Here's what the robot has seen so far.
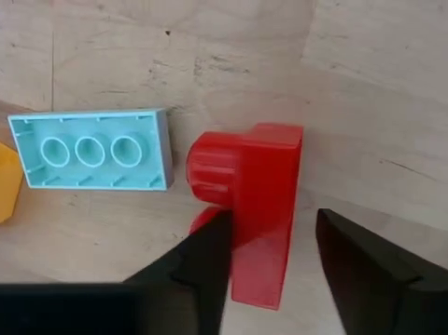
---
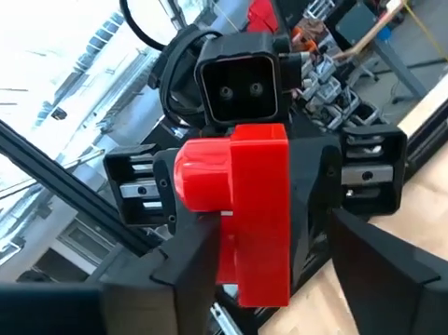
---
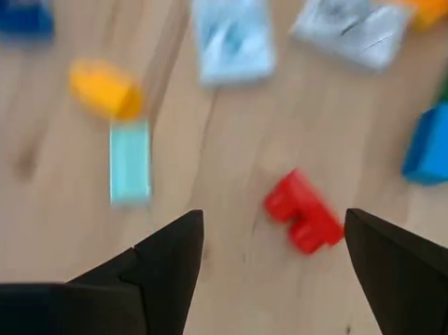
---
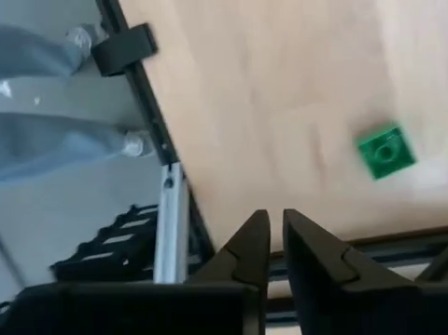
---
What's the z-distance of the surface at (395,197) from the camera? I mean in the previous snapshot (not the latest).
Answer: 24.8 centimeters.
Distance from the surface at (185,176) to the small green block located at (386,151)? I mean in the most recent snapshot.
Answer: 16.7 centimeters.
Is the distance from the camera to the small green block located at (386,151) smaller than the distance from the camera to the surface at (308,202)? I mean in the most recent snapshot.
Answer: Yes.
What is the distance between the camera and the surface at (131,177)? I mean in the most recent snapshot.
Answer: 90.2 centimeters.
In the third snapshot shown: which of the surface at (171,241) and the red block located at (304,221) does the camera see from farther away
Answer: The red block located at (304,221).
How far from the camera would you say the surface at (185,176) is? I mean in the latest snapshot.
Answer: 27.9 centimeters.
